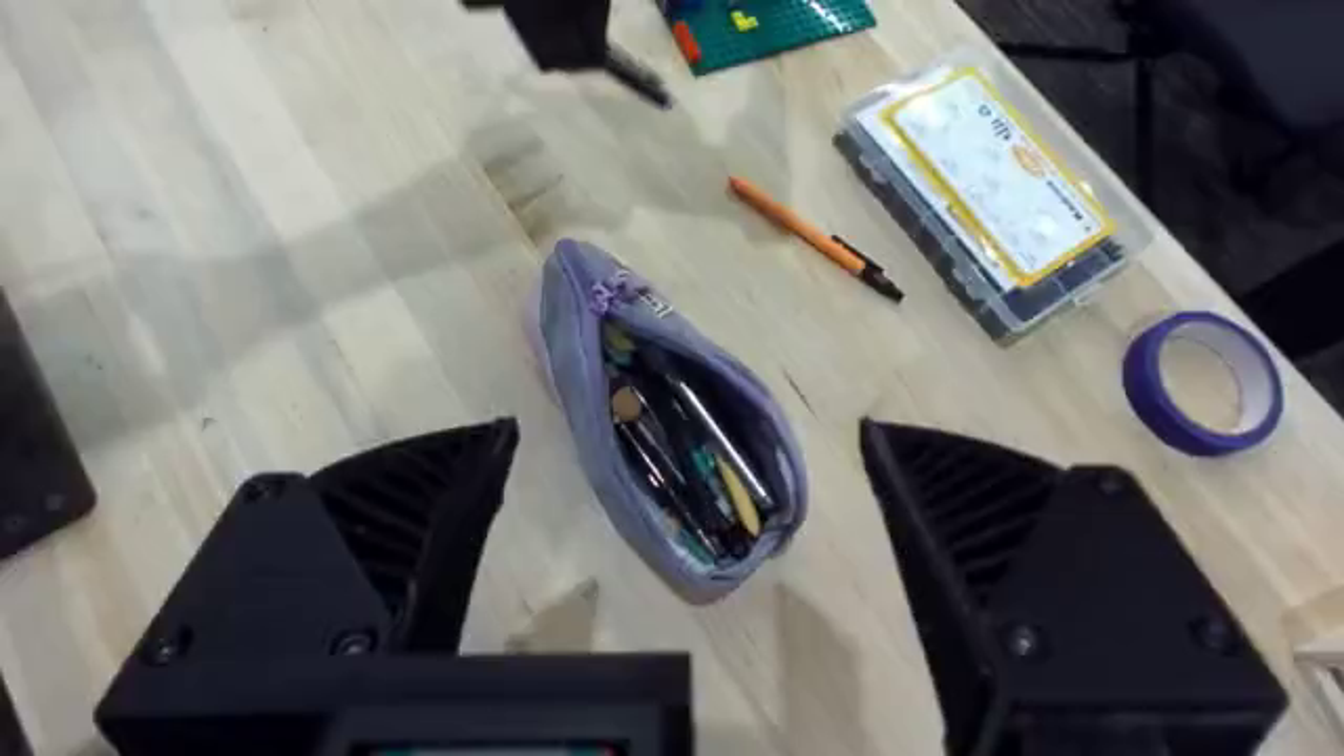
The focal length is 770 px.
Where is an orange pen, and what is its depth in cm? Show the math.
Location: (828, 244)
Edges: (730, 178), (902, 294)
Size in the image = √((902 - 730)² + (294 - 178)²) = 207 px
Actual size ≈ 14.4 cm
Distance = focal length × actual size / size in the image = 770 × 14.4 / 207 = 53.6 cm
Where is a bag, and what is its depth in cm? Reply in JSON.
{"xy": [595, 297], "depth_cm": 39.9}
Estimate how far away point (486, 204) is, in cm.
51.9
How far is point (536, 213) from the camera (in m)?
0.52
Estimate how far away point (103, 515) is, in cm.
42.8
